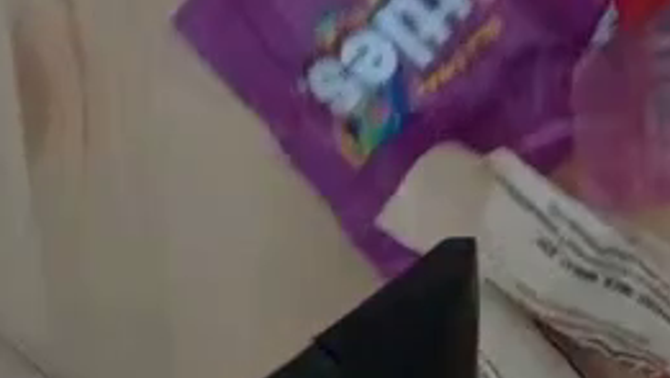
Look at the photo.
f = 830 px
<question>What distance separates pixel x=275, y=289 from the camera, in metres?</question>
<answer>0.175</answer>
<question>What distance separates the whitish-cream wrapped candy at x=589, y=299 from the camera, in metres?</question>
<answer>0.155</answer>
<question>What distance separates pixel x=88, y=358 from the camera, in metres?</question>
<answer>0.189</answer>
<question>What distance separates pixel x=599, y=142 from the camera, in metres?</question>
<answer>0.150</answer>
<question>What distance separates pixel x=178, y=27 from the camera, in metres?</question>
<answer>0.175</answer>
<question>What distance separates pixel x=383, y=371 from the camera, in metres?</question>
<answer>0.072</answer>
